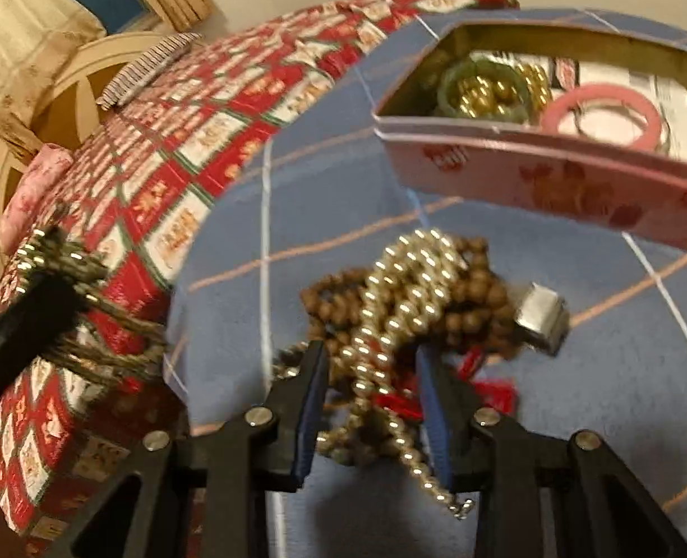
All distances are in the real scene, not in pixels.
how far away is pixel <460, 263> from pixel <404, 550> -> Roughly 11cm in a straight line.
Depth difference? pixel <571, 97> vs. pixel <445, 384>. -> I'd say 7cm.
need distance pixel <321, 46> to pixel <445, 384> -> 45cm or so.
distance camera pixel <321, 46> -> Maybe 38cm.
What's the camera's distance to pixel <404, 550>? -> Estimated at 9cm.
